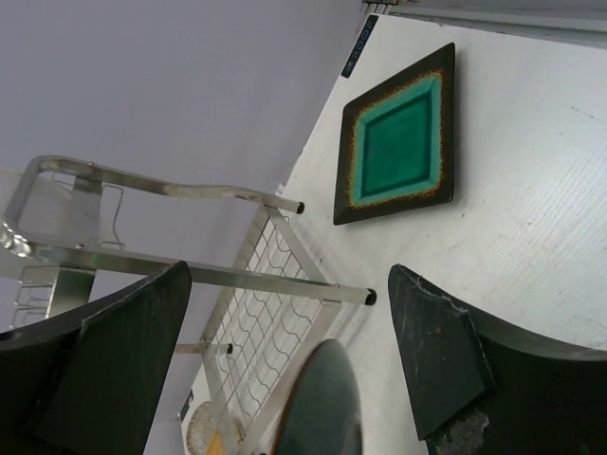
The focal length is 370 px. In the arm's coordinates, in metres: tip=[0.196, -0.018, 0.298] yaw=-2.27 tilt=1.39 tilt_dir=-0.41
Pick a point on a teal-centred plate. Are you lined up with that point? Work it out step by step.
Teal-centred plate: pixel (395, 168)
Going straight down, the gripper lands at: (593, 322)
Gap right in the picture ≈ -0.181 m
Gap up in the picture ≈ 0.221 m
Picture right, in the arm's axes = (cos(yaw), sin(yaw)) = (cos(-2.27), sin(-2.27)) = (-0.644, -0.765)
Picture up, in the arm's axes = (-sin(yaw), cos(yaw)) = (0.765, -0.644)
Move = gap right × picture right + gap up × picture up = -0.181 × (-0.644, -0.765) + 0.221 × (0.765, -0.644) = (0.286, -0.004) m
New position = tip + move = (0.196, -0.018) + (0.286, -0.004) = (0.482, -0.022) m
Distance to move = √(0.286² + (-0.004)²) = 0.286 m
Lined up (within 0.02 m)? 0.286 ≥ 0.02, so no
